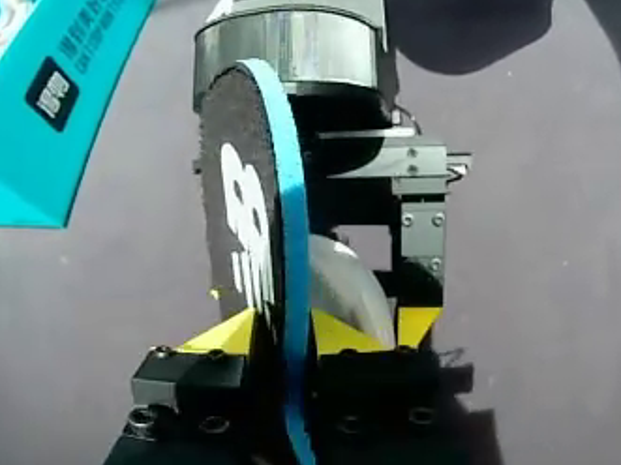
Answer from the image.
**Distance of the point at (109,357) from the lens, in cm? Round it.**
About 26 cm from the camera.

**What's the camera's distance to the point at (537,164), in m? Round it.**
0.24 m, roughly.

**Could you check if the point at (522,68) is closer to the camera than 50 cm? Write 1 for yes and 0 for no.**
1

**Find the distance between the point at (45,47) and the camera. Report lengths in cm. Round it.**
About 27 cm from the camera.

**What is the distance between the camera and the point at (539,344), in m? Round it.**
Depth: 0.20 m.

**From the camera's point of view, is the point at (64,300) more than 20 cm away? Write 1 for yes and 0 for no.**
1

